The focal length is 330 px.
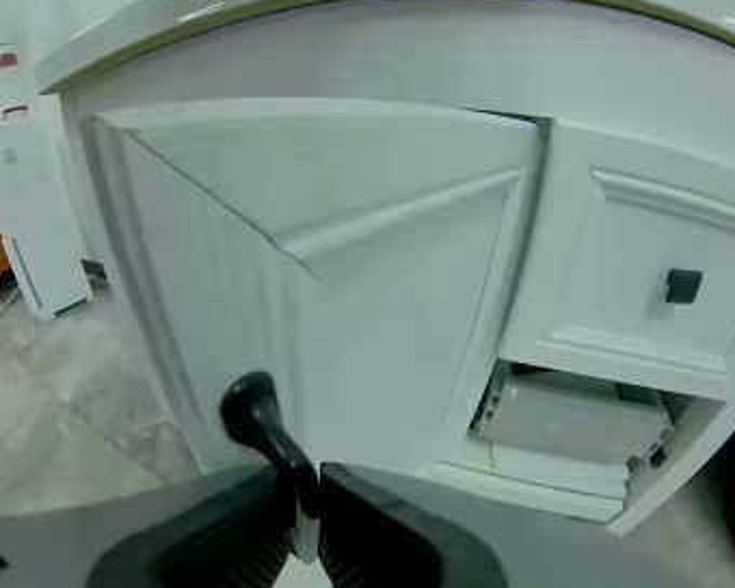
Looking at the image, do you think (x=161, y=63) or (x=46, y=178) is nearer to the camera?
(x=161, y=63)

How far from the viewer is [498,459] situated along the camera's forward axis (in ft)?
1.468

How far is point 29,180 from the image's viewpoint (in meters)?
0.839

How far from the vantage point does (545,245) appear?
0.862ft

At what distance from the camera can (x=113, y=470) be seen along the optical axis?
551mm

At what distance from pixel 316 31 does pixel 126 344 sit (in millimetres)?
1132

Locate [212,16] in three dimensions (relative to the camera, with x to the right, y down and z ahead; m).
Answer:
(-0.128, -0.255, 0.223)

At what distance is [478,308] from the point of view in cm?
31.2

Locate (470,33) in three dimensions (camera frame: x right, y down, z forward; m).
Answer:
(0.083, -0.193, 0.209)

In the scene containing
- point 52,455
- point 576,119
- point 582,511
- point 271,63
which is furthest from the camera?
point 52,455

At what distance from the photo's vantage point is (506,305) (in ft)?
1.007

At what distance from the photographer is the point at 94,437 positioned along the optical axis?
609 mm

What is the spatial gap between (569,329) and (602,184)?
0.131 m

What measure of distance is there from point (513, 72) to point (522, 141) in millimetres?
53

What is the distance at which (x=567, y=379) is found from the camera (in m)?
0.375

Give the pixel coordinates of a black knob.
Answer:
(682,286)

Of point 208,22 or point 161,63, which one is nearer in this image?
point 208,22

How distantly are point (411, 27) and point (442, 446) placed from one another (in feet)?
1.575
